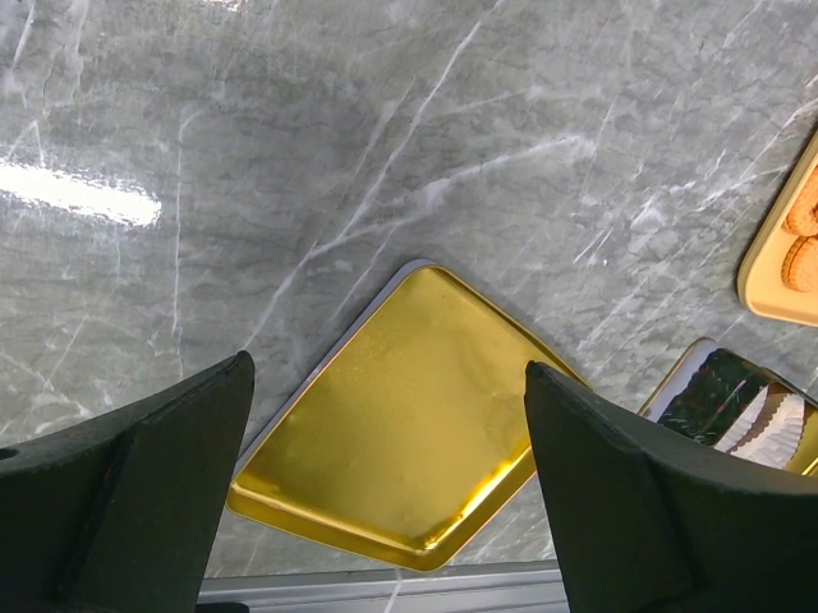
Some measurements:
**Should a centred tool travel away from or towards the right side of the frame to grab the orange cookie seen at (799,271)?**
Towards

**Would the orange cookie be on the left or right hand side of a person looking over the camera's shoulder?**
Right

